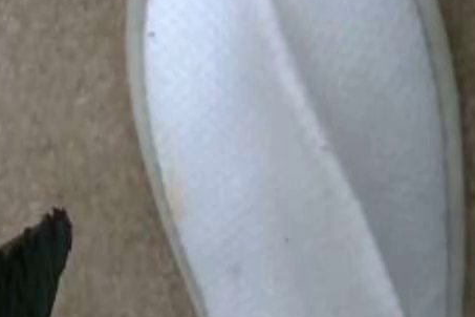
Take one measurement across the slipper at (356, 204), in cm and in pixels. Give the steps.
Physical span: about 11.5 cm
Opposite edges: (162, 219), (464, 196)
Span in the image = sqrt((464 - 162)^2 + (219 - 196)^2) = 303 px
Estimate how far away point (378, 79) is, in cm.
16.8
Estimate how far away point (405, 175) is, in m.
0.175
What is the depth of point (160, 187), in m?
0.203
